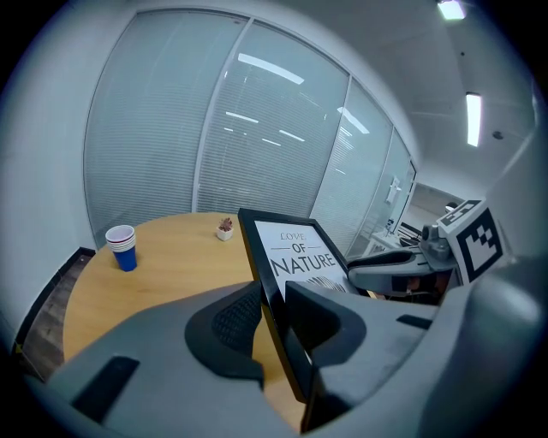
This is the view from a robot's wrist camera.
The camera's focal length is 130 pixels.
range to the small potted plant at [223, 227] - 50 centimeters.
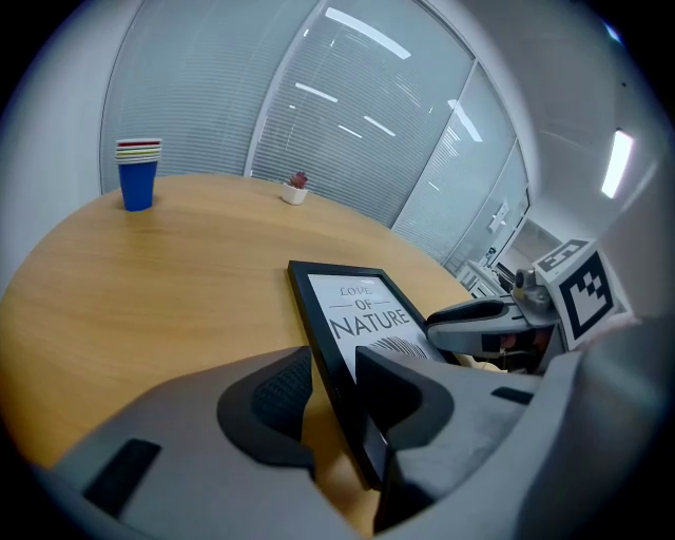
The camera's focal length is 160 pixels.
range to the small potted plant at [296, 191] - 38 centimeters.
